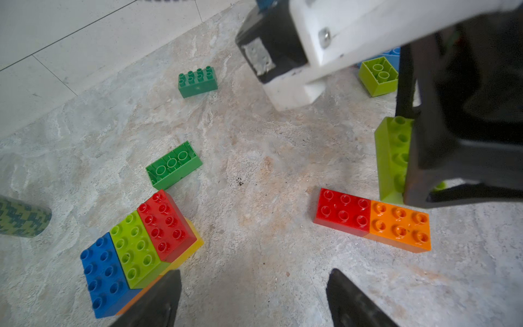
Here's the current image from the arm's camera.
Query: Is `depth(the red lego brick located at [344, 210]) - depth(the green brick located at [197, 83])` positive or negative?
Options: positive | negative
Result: negative
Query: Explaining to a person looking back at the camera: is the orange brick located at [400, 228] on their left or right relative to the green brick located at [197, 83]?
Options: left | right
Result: left
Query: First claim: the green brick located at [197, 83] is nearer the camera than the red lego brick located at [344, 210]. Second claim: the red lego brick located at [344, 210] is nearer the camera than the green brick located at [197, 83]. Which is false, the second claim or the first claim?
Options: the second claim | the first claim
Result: the first claim
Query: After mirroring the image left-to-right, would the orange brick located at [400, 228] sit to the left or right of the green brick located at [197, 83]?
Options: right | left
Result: left
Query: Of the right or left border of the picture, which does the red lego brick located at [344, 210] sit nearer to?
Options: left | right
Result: right
